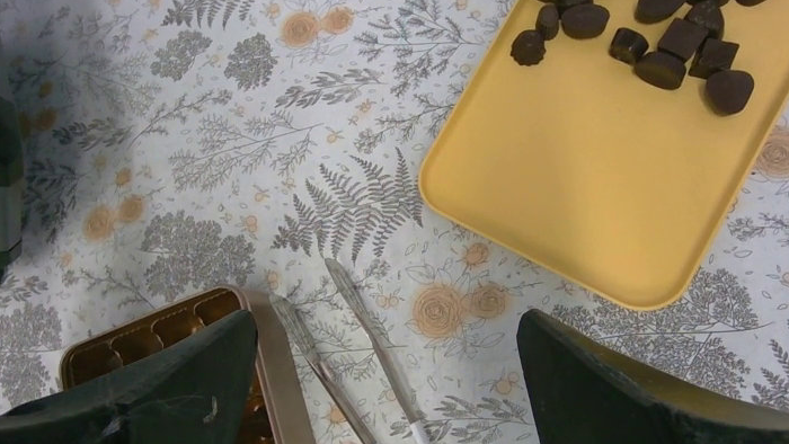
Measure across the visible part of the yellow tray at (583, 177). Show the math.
True span ≈ 22.5 cm
Edge pixels: (503, 25), (753, 160)
Apparent span = √((753 − 503)² + (160 − 25)²) = 284 px
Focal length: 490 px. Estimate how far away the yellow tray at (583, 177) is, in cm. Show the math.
Distance = focal length × true span ÷ apparent span = 490 × 22.5 ÷ 284 = 38.8 cm
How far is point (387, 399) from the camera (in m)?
0.397
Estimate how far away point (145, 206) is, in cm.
49.3
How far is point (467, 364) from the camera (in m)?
0.386
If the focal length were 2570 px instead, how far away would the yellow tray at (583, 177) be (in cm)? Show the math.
Distance = focal length × true span ÷ apparent span = 2570 × 22.5 ÷ 284 = 203.6 cm
